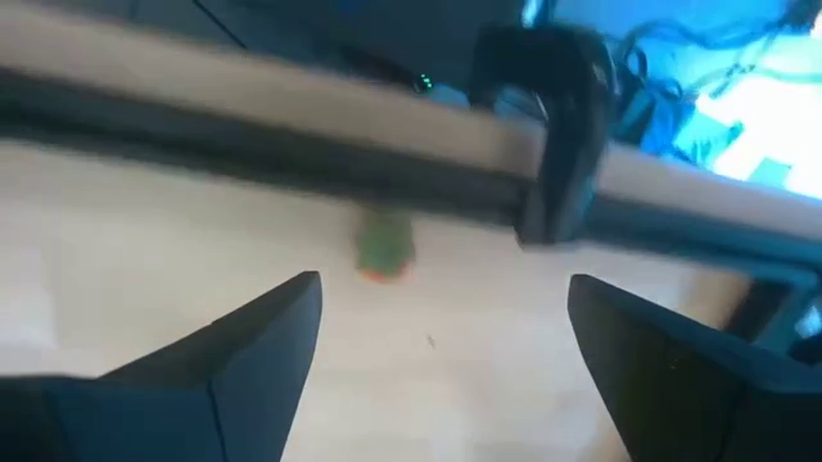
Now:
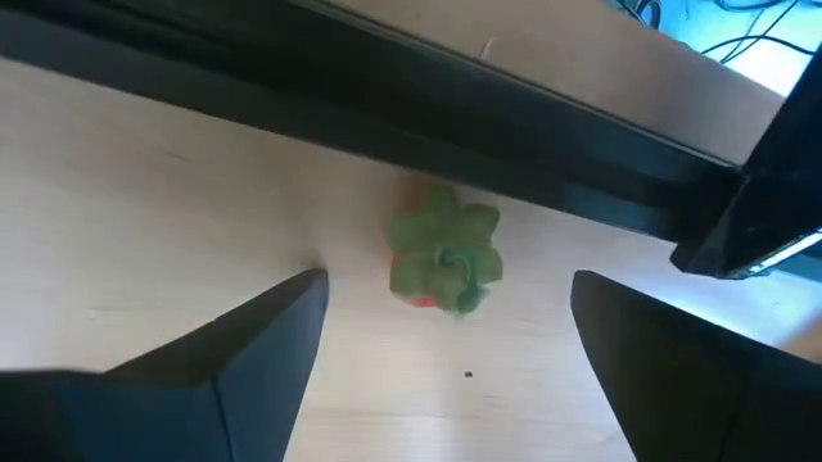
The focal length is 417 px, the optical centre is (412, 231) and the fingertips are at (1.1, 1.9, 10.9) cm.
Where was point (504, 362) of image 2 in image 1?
[453, 330]
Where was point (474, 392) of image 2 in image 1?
[438, 354]
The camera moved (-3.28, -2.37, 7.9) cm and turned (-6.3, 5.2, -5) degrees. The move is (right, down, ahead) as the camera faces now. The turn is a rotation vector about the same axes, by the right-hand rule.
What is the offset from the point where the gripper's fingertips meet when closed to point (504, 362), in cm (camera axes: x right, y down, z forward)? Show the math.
Match in image 1: (453, 330)
Lens distortion: small
Without the rotation = (453, 330) rotated by (6.3, -5.2, 5) degrees = (408, 284)
Shift in x = 408 − 504 = -96 px
Pixels from centre = 408 − 412 = -4 px
Depth = (focal length × move right − pixels from centre × move ahead) / shift = (417 × (-3.28) − (-4) × 7.9) / (-96) = (-1367.76 − (-31.6)) / (-96) = -1336.16 / (-96) = 13.9 cm
Right of the camera = (x − centre x) × depth / focal length = (504 − 412) × 13.9 / 417 = 3.1 cm
Down from the camera = (y − centre y) × depth / focal length = (362 − 231) × 13.9 / 417 = 4.4 cm
Offset = (right, down, depth) − fingertips = (3.1, 4.4, 13.9) − (1.1, 1.9, 10.9) = (2.0, 2.5, 3.0) cm
Would closing now pinch that exact spot? no
